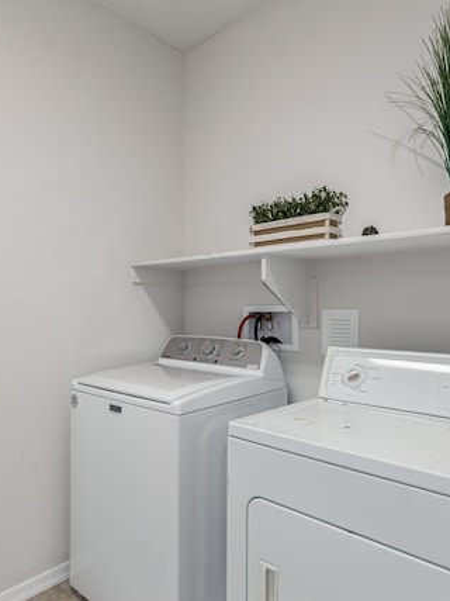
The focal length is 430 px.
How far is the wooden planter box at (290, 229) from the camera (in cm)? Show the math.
Endpoints: (249, 234), (341, 224)
Real size ~ 33.0 cm
Apparent size = sqrt((341 - 249)**2 + (234 - 224)**2) = 93 px
Distance = focal length * real size / apparent size = 430 * 33.0 / 93 = 152.6 cm
